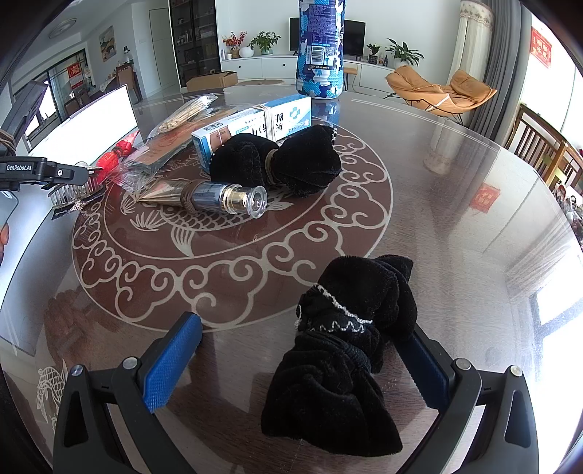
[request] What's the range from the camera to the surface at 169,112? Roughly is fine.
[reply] 35cm.
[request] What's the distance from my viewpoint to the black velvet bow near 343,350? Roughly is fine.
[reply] 7cm.
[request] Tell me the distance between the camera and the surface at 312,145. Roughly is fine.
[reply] 14cm.
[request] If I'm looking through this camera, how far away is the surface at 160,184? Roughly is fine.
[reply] 18cm.
